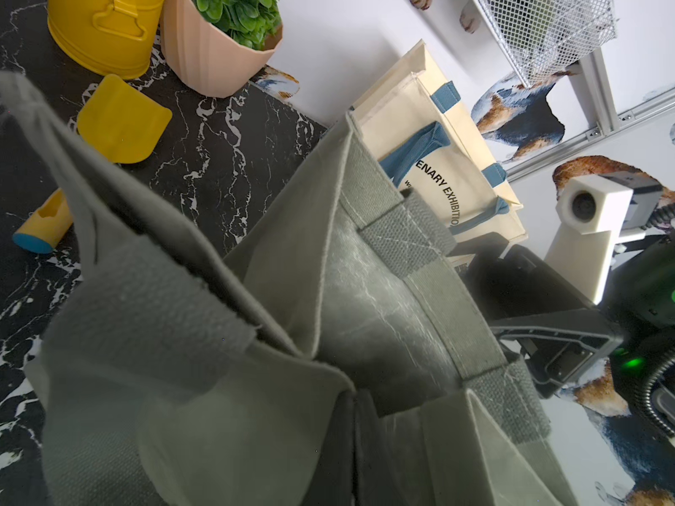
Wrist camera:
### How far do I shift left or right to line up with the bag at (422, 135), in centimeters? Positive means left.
-9.2

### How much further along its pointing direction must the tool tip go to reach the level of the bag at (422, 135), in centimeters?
35.6

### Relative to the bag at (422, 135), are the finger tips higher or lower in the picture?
lower

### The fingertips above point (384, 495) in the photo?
yes

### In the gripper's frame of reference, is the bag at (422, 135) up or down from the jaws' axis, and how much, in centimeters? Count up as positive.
3.9

